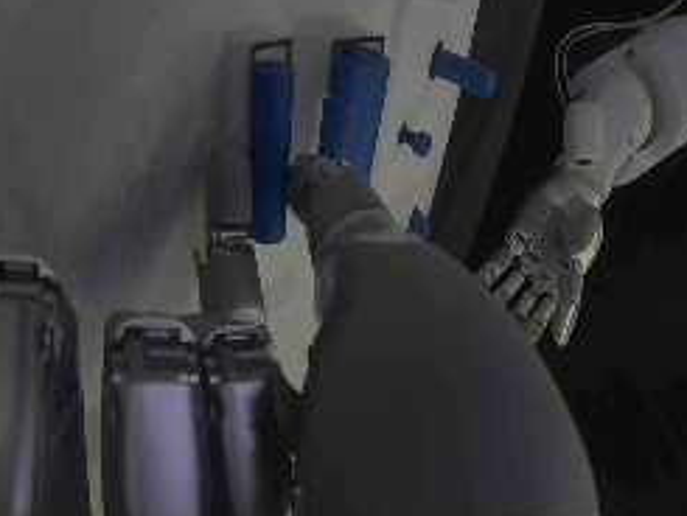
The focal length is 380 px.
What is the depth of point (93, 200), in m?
0.108
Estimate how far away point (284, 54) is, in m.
0.127
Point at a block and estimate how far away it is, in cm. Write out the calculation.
Location: (354, 102)
Endpoints: (323, 101), (382, 110)
Size in pixels = sqrt((382 - 323)**2 + (110 - 101)**2) = 60 px
Physical size ~ 2.4 cm
Distance from the camera = focal length * physical size / size in pixels = 380 * 2.4 / 60 = 15.2 cm
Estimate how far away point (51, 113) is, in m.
0.087
